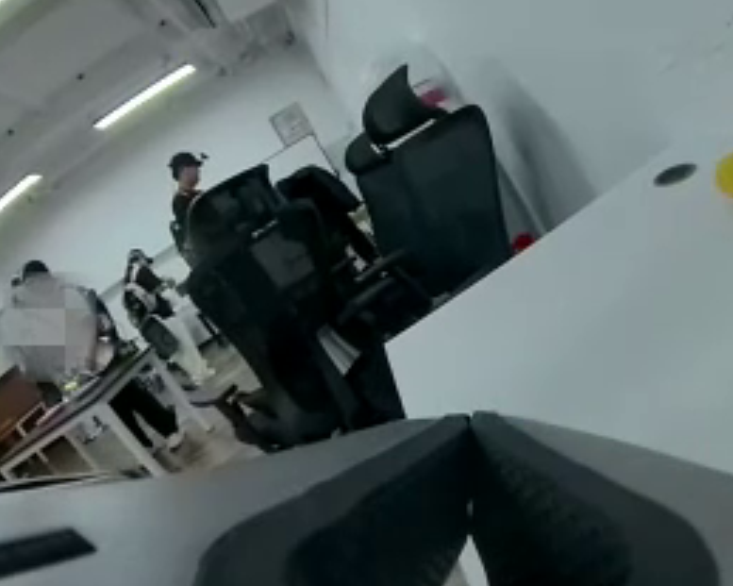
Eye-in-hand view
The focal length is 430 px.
(1) From the camera's point of view, which is nearer: the small dark disc or the point at (176, 49)? Not visible? Then just say "can't see it".
Solution: small dark disc
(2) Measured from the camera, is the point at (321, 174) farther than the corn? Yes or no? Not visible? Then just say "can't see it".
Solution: can't see it
